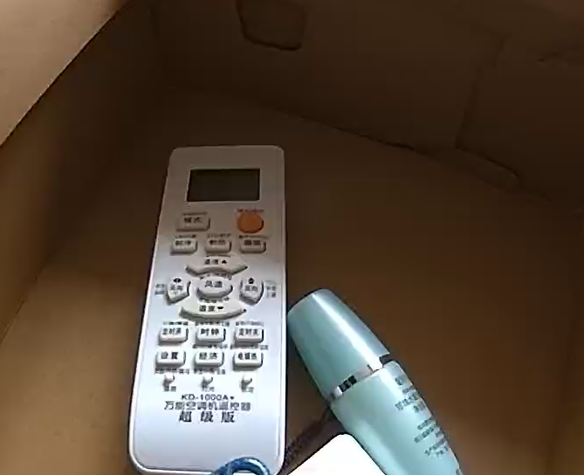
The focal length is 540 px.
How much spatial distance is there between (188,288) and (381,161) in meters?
0.11

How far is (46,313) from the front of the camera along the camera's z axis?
0.19 meters

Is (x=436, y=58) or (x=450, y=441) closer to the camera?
(x=450, y=441)

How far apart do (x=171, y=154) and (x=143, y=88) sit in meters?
0.04

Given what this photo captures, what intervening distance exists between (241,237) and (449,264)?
83mm

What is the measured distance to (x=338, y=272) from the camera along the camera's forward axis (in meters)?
0.20

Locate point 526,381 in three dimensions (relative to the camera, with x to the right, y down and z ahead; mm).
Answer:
(90, 49, 185)

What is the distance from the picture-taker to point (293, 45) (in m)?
0.22

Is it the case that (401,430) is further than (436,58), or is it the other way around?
(436,58)

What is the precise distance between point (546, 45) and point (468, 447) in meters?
0.15

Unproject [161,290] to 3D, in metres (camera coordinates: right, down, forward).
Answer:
(-0.044, 0.017, 0.177)

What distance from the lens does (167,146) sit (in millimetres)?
237

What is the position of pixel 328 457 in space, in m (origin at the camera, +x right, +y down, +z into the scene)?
(0.011, 0.062, 0.144)

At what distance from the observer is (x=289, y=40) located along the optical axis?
8.68 inches

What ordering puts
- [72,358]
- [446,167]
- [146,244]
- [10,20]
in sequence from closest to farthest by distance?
[10,20]
[72,358]
[146,244]
[446,167]

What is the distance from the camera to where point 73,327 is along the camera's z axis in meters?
0.19

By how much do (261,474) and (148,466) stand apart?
44 mm

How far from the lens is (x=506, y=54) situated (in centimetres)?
18.5

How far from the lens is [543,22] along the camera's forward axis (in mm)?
166

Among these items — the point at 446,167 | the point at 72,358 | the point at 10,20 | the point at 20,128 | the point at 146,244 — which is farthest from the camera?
the point at 446,167

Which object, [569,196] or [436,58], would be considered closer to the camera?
[436,58]

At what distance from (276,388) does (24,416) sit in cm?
9.6

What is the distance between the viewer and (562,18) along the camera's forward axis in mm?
162
